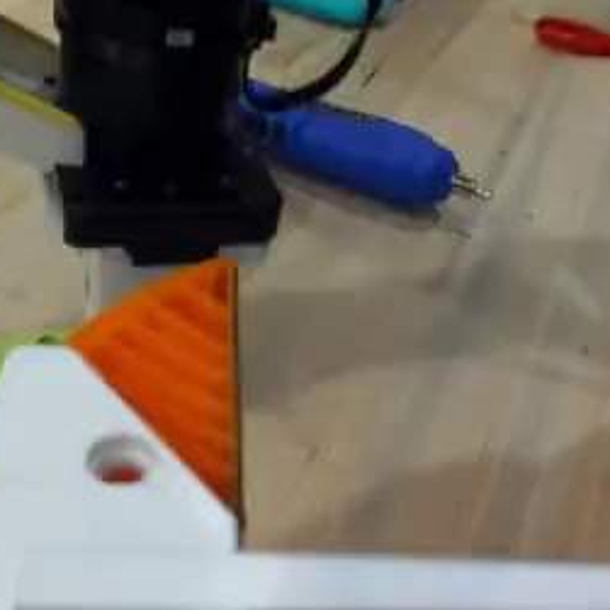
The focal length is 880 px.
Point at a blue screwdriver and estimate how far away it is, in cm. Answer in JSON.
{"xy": [339, 144], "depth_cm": 52.0}
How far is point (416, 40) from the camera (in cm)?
75.1
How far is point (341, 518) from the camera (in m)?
0.343
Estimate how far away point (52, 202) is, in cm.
26.1
